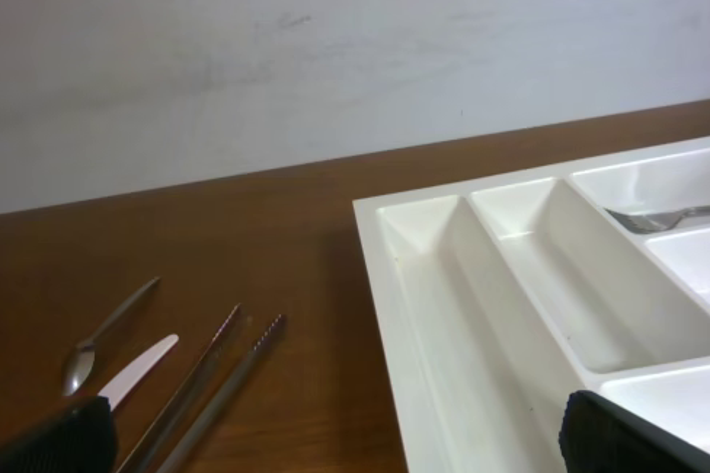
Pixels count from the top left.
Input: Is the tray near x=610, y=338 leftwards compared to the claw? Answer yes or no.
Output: no
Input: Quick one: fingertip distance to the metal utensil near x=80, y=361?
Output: 0.334m
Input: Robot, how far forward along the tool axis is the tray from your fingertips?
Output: 0.183m
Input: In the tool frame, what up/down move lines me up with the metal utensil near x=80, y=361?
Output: 0.161m down
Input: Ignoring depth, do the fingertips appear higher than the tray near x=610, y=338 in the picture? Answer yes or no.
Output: no
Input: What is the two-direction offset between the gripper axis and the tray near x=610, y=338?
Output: 0.177m right, 0.116m down
